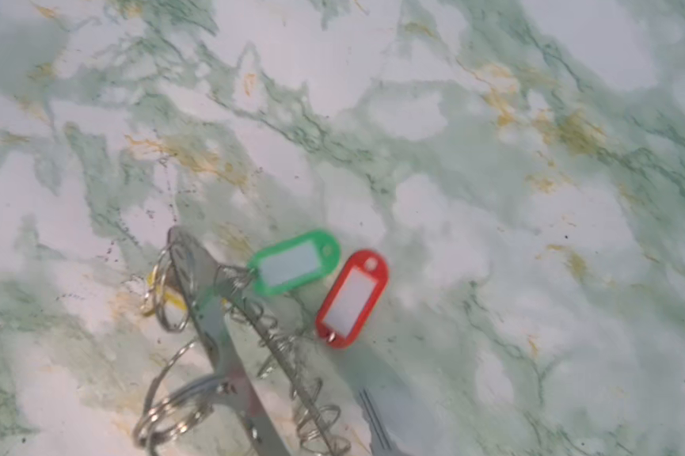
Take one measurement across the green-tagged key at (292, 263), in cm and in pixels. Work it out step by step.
Real size ~ 4.6 cm
Endpoints: (254, 277), (339, 246)
Apparent size = sqrt((339 - 254)**2 + (277 - 246)**2) = 90 px
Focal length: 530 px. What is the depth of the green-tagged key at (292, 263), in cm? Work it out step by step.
Distance from the camera = focal length * real size / apparent size = 530 * 4.6 / 90 = 27.1 cm
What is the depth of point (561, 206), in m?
0.259
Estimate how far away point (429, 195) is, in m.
0.270
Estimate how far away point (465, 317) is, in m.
0.258
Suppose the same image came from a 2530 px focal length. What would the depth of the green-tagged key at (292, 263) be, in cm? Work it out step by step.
Distance from the camera = focal length * real size / apparent size = 2530 * 4.6 / 90 = 129.3 cm
